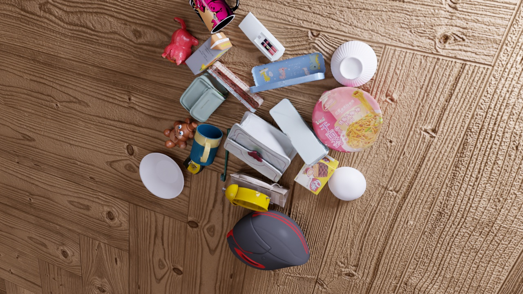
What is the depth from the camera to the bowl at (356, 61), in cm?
95.4
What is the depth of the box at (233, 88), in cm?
109.1
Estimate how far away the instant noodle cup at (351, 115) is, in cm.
99.9
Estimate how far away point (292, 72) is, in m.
0.978
